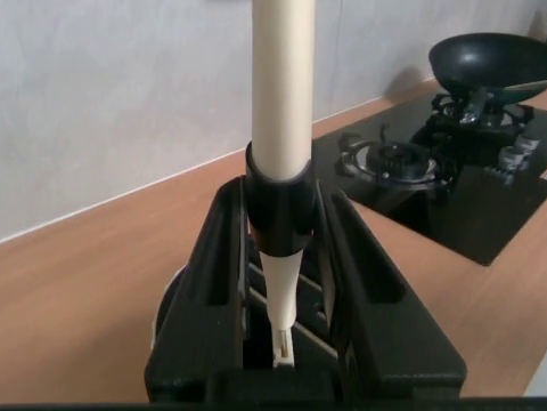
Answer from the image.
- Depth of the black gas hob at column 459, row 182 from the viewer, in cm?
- 69.4 cm
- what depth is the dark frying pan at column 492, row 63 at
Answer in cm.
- 98.9 cm
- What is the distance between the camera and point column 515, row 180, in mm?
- 699 mm
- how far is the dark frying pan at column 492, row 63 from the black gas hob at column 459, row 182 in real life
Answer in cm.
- 49.4 cm
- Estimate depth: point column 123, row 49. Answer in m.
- 0.555 m
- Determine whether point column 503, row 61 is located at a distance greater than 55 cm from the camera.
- Yes
